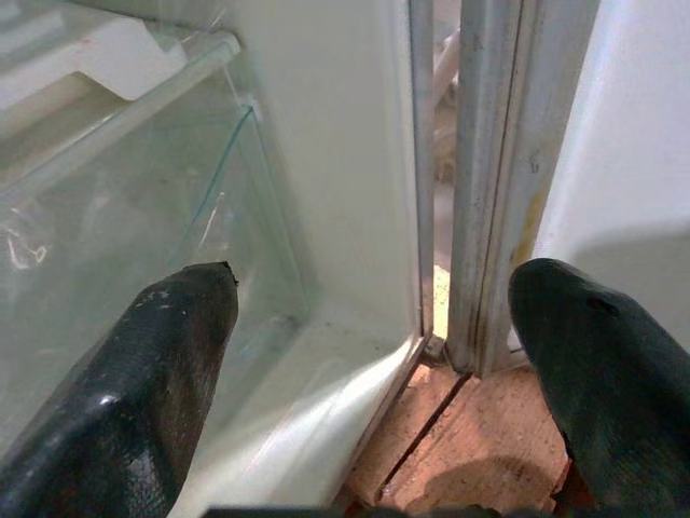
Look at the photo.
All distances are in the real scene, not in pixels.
Straight-line distance, the spot at pixel 612,469 to the spot at pixel 242,357: 0.28 meters.
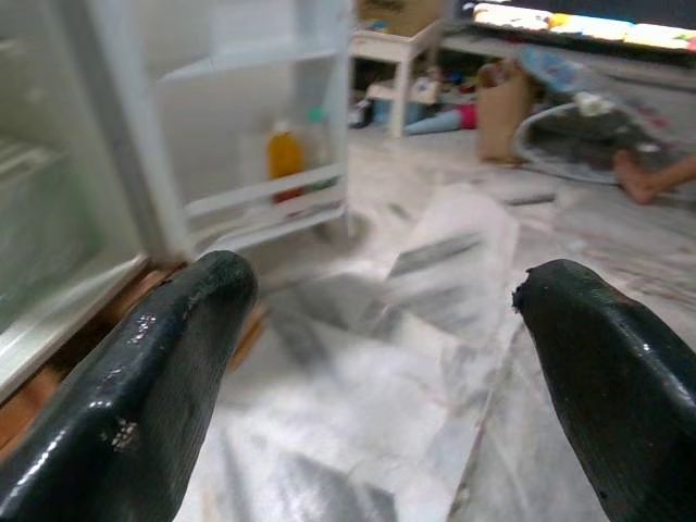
Straight-line distance, the spot at pixel 228,348 to the spot at pixel 252,147: 0.82 meters.
